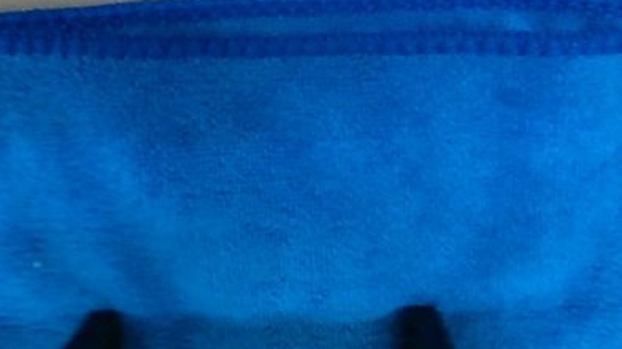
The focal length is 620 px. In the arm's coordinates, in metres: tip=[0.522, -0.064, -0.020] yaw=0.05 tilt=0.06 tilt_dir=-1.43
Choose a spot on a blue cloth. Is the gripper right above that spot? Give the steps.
Blue cloth: pixel (564, 168)
Spot straight below the gripper: (264, 332)
Offset right in the image ≈ 0.069 m
Offset up in the image ≈ 0.050 m
Image right, in the arm's axes = (cos(yaw), sin(yaw)) = (cos(0.05), sin(0.05)) = (0.999, 0.050)
Image up, in the arm's axes = (-sin(yaw), cos(yaw)) = (-0.050, 0.999)
Move = offset right × image right + offset up × image up = 0.069 × (0.999, 0.050) + 0.050 × (-0.050, 0.999) = (0.066, 0.053) m
New position = tip + move = (0.522, -0.064) + (0.066, 0.053) = (0.588, -0.011) m
Length of the move = √(0.066² + 0.053²) = 0.085 m
Lined up (within 0.02 m)? 0.085 ≥ 0.02, so no
